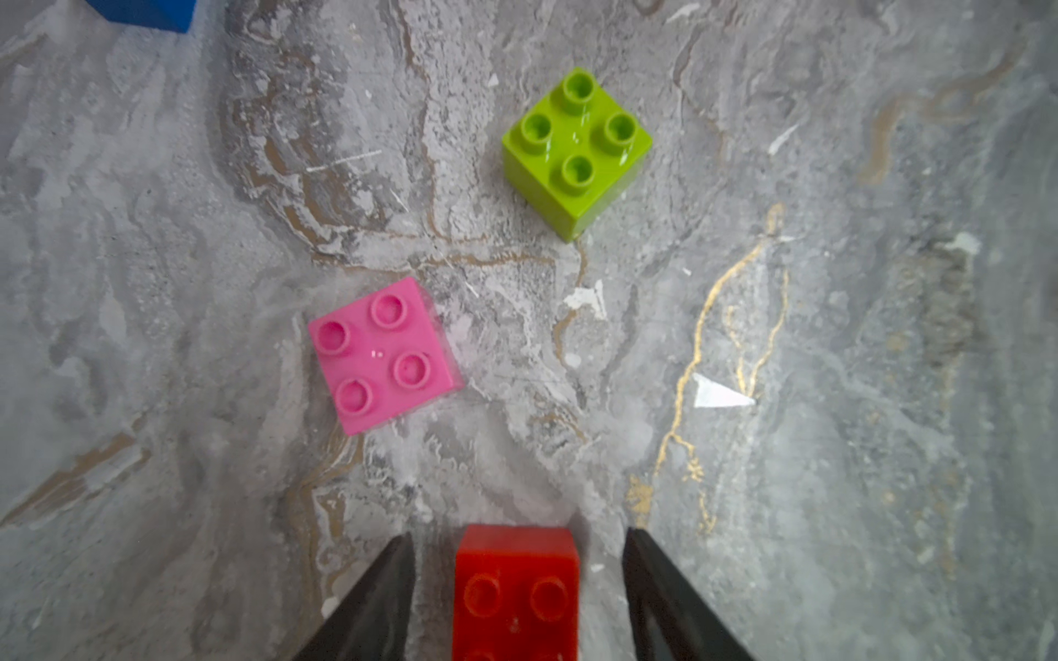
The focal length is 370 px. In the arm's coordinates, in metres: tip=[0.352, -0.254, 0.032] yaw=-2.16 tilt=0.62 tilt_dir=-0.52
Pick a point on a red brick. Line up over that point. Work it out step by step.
Red brick: at (515, 589)
Going straight down, the gripper lands at: (519, 548)
Error right in the image ≈ -0.001 m
Error up in the image ≈ -0.008 m
Image right, in the arm's axes = (cos(yaw), sin(yaw)) = (cos(-2.16), sin(-2.16)) = (-0.556, -0.831)
Image up, in the arm's axes = (-sin(yaw), cos(yaw)) = (0.831, -0.556)
Move = error right × image right + error up × image up = -0.001 × (-0.556, -0.831) + (-0.008) × (0.831, -0.556) = (-0.006, 0.005) m
Target = tip + move = (0.352, -0.254) + (-0.006, 0.005) = (0.346, -0.249) m
Length of the move = √((-0.006)² + 0.005²) = 0.008 m
Already lined up (within 0.02 m)? 0.008 < 0.02, so yes
